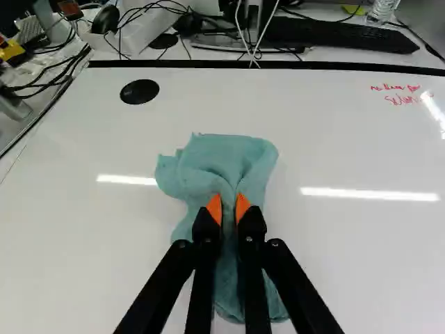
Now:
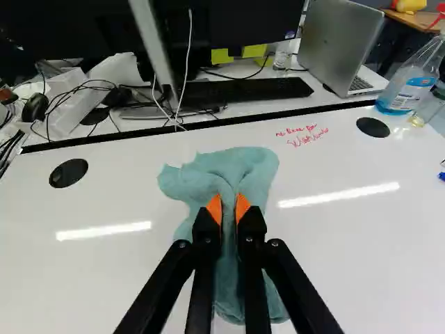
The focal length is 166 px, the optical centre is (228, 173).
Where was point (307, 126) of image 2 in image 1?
[409, 85]
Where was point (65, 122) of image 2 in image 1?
[135, 40]
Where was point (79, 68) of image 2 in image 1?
out of view
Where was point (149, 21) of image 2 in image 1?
out of view
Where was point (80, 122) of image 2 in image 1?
[148, 45]
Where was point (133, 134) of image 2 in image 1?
[203, 64]
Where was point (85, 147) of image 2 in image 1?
[155, 70]
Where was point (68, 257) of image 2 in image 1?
[144, 169]
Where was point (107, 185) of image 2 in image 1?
[180, 109]
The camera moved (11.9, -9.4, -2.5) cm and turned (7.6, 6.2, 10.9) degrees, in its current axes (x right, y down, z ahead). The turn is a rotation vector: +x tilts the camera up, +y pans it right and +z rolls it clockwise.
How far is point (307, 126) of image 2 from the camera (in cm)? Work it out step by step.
In image 1: (409, 85)
Lens distortion: too large to triangulate
Depth by eye ≈ 48.2 cm
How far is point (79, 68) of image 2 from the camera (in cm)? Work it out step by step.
In image 1: out of view, so can't triangulate
Depth by eye ≈ 53.0 cm
